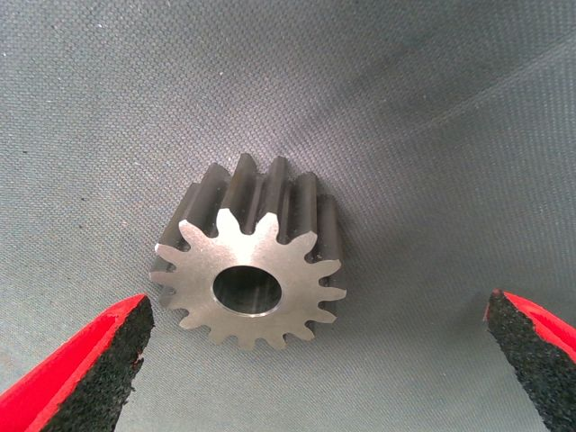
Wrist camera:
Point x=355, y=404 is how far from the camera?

Approx. 0.144 m.

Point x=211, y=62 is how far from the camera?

Approx. 0.070 m.

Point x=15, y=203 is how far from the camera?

Approx. 0.091 m.

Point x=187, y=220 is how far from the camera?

Approx. 0.064 m.

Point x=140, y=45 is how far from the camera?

Approx. 0.069 m.

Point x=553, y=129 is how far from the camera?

Approx. 0.076 m.

